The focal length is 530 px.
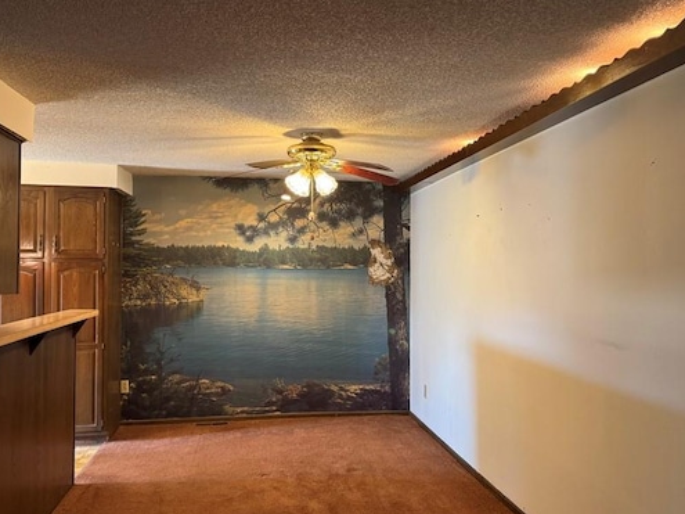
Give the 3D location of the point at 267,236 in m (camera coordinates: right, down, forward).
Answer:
(-0.74, -0.21, 5.26)

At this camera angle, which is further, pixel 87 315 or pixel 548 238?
pixel 87 315

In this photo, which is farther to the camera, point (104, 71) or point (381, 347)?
point (381, 347)

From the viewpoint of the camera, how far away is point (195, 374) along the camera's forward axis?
5116 millimetres

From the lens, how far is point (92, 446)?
437 centimetres

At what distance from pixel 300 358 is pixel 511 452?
2506mm

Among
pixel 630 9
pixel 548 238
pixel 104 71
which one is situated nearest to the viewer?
pixel 630 9

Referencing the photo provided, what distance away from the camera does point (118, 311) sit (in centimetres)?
491

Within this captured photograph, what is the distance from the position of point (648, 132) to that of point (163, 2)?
185 centimetres

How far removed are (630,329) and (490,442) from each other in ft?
5.24

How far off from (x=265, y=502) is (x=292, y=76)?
2493 mm

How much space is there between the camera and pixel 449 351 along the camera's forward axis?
4309mm

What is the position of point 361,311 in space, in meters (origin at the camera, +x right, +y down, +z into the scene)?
(0.19, 0.54, 5.37)

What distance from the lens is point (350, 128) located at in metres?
3.23

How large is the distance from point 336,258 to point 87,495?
293 centimetres

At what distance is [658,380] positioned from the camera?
80.0 inches

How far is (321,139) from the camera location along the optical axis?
3491 millimetres

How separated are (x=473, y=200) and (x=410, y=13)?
2.23 metres

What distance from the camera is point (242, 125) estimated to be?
10.3 feet

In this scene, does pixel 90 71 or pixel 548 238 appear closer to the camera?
pixel 90 71

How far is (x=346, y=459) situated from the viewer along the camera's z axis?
4.05 meters

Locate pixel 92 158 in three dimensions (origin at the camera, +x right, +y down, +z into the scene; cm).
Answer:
(-197, -77, 419)

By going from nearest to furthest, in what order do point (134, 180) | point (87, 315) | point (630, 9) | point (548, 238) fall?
point (630, 9) < point (548, 238) < point (87, 315) < point (134, 180)
